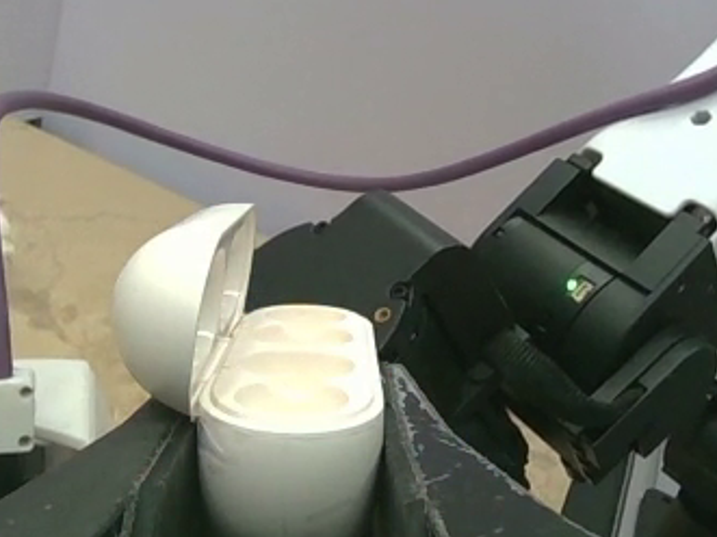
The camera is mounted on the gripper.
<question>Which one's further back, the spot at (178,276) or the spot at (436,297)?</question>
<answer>The spot at (436,297).</answer>
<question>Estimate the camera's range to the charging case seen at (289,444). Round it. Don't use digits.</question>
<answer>Ten centimetres.</answer>
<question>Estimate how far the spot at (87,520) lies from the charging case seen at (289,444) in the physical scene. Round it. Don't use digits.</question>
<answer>Three centimetres.</answer>
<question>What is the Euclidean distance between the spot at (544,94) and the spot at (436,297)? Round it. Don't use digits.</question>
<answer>Fifty-nine centimetres.</answer>
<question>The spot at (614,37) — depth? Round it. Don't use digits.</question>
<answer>Seventy-three centimetres.</answer>
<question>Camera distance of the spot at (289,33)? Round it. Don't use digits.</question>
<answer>Eighty-five centimetres.</answer>
